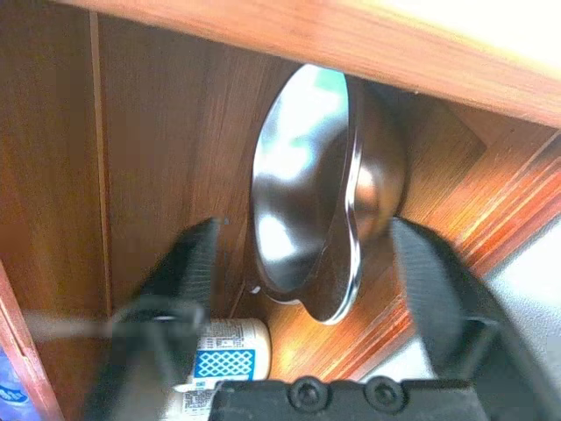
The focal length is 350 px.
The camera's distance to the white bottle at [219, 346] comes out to 11.3 inches.
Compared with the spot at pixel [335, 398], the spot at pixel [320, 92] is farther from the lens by 5.0 inches.
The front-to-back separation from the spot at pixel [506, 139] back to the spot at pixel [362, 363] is 2.8 inches.
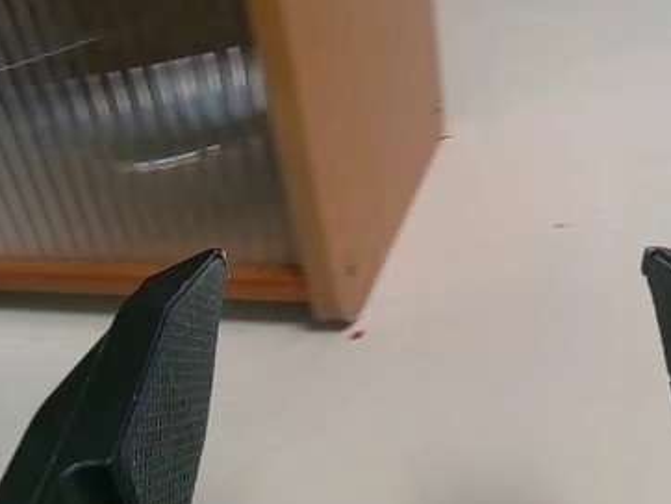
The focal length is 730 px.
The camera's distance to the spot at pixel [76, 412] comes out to 2.9 inches.
